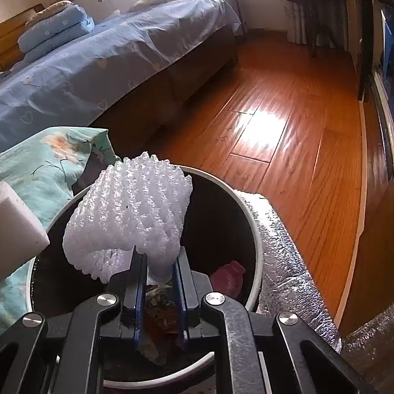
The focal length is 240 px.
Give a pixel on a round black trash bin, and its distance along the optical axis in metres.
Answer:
[257, 259], 0.158 metres

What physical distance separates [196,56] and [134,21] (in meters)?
0.38

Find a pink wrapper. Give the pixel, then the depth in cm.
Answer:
(226,274), 23.0 cm

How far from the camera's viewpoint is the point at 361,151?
0.80m

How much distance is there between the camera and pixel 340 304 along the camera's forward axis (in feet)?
1.62

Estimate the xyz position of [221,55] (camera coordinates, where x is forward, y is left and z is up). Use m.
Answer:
(1.284, -0.178, 0.839)

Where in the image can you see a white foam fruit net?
[131, 211]

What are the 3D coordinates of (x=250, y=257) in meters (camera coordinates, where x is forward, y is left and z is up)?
(0.182, -0.042, -0.046)

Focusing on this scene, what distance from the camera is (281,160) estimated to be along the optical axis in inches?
33.43

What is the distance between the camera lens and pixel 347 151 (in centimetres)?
81.6

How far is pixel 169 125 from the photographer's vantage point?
1111 millimetres

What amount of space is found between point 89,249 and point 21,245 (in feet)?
0.20

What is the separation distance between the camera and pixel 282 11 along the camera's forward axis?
160.9 cm

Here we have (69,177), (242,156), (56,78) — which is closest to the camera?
(69,177)

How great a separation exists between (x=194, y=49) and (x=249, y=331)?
48.59 inches

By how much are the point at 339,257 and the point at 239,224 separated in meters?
0.54

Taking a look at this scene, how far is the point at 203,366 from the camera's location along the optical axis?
11.8cm

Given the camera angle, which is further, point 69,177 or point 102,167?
point 102,167

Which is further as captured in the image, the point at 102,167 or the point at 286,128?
the point at 286,128

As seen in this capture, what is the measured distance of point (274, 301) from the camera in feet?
1.19
